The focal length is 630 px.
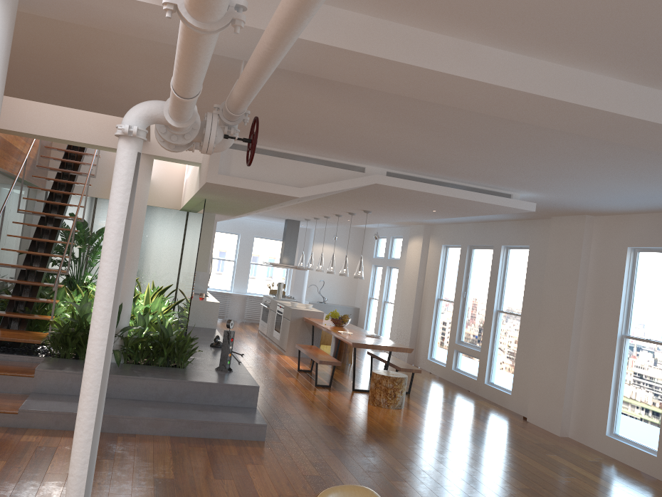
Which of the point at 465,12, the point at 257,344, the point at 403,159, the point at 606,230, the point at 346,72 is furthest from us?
the point at 257,344

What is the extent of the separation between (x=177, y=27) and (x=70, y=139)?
4142 mm

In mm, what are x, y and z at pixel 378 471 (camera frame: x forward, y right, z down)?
(5359, 400, 1885)

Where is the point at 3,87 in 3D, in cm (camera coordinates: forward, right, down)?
(262, -136, -67)

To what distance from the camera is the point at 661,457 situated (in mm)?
6320

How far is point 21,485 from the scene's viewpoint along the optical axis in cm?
408

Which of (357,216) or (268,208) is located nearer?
(268,208)

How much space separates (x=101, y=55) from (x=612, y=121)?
289 centimetres

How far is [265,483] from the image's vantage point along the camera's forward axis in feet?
15.5

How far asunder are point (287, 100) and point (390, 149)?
1.40 metres

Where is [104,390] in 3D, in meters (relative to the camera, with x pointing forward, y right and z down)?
(2.82, -1.01, 0.63)

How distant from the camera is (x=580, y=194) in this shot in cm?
629

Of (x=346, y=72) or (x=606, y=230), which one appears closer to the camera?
(x=346, y=72)

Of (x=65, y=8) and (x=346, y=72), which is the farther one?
(x=346, y=72)

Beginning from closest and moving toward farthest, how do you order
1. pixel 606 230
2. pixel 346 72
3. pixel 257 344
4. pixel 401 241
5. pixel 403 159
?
pixel 346 72 < pixel 403 159 < pixel 606 230 < pixel 257 344 < pixel 401 241

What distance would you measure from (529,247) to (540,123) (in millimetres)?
5897

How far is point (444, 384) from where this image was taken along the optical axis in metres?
10.3

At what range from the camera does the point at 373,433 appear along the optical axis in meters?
6.58

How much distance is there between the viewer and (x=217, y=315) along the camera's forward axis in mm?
10540

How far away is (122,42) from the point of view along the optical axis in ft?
11.1

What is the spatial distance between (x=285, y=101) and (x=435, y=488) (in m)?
3.27

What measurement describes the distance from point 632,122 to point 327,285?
41.7 ft

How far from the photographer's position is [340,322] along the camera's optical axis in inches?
402
